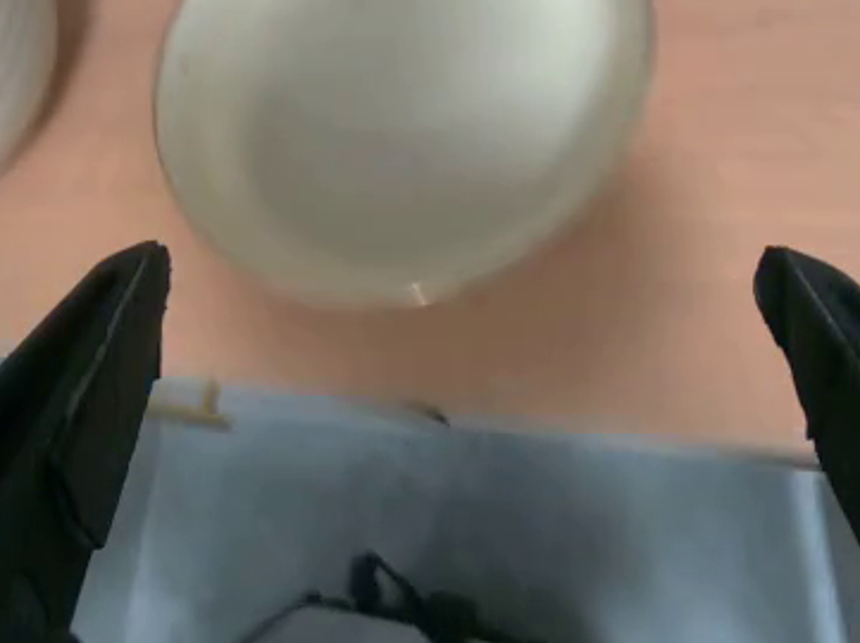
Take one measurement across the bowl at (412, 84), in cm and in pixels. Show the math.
Actual size ~ 16.3 cm
Opposite edges: (156, 84), (646, 84)
Size in pixels = 646 - 156 = 490 px
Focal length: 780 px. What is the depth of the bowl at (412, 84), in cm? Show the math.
Depth = focal length * actual size / size in pixels = 780 * 16.3 / 490 = 25.9 cm
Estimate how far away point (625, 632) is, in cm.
89.8
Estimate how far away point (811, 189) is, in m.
0.217
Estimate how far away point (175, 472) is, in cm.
108.3
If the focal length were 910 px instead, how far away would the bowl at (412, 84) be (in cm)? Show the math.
Depth = focal length * actual size / size in pixels = 910 * 16.3 / 490 = 30.3 cm
